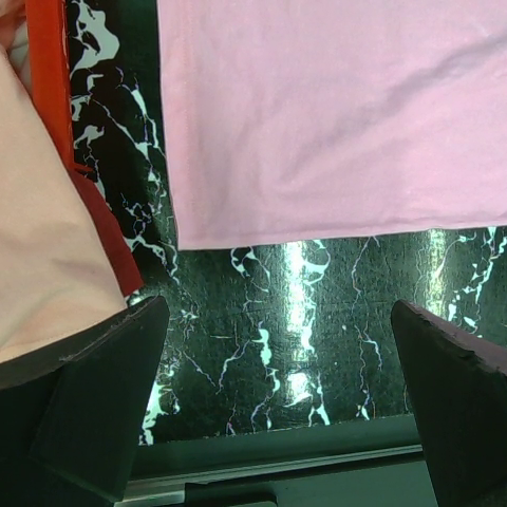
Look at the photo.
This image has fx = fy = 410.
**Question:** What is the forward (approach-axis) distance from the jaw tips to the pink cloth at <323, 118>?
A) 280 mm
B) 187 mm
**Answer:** B

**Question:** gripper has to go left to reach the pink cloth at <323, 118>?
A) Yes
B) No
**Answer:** B

